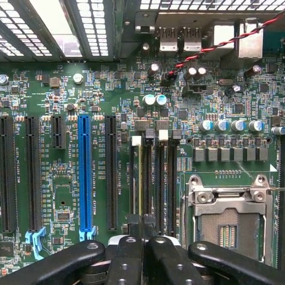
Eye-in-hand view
Compute the depth of the open chip seat located at (228, 219) in camera coordinates.
approximately 19.8 centimetres
Give the depth of the green board located at (68, 196) relative to the camera.
approximately 18.5 centimetres
Does the surface at (88, 83) fall at a range of less than 30 centimetres from the camera? (Y/N)
Y
